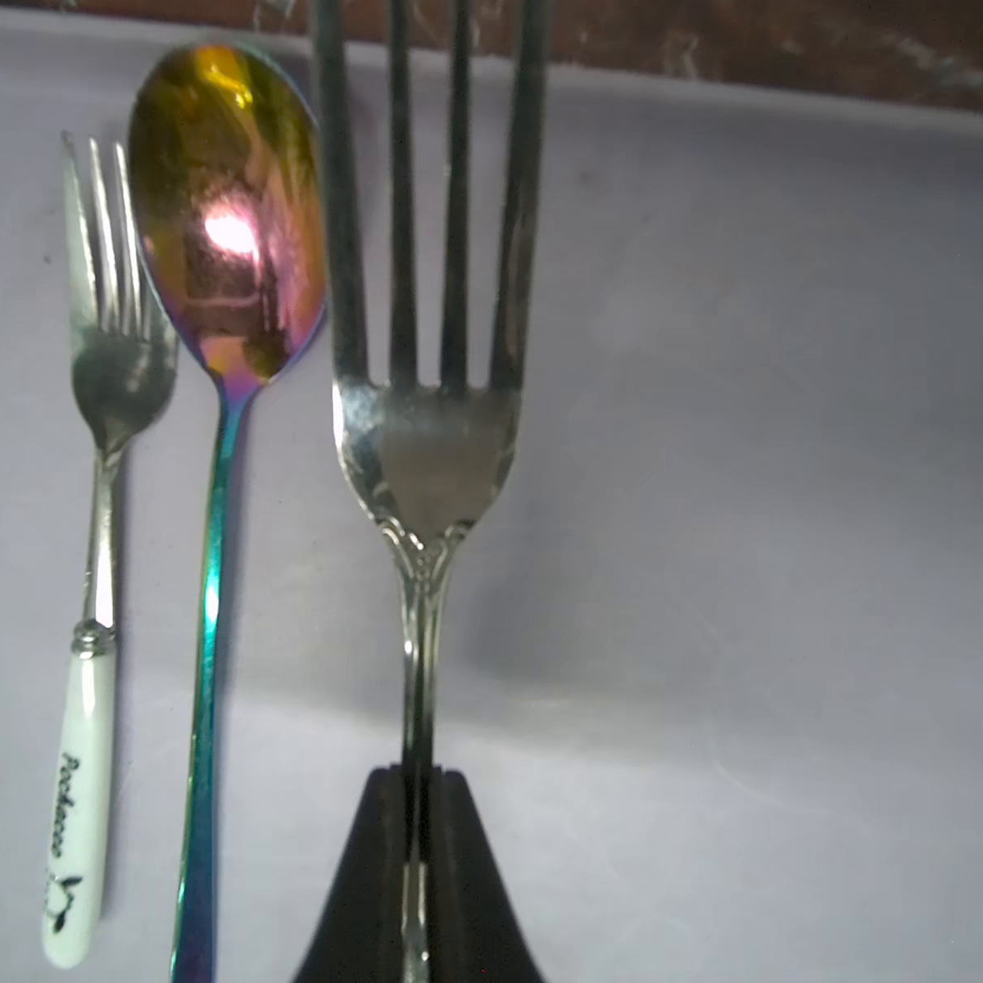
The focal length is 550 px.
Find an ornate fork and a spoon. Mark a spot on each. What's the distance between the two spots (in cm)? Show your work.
Ornate fork: pixel (126, 339), depth ≈ 11.9 cm
Spoon: pixel (224, 182), depth ≈ 9.5 cm
Offset across the image ≈ 3.5 cm
Depth offset = 11.9 − 9.5 = 2.4 cm
Total distance = √(offset across the image² + depth offset²) = √(3.5² + 2.4²) = 4.2 cm
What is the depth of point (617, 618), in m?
0.121
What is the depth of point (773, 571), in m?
0.116
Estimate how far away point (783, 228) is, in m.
0.105
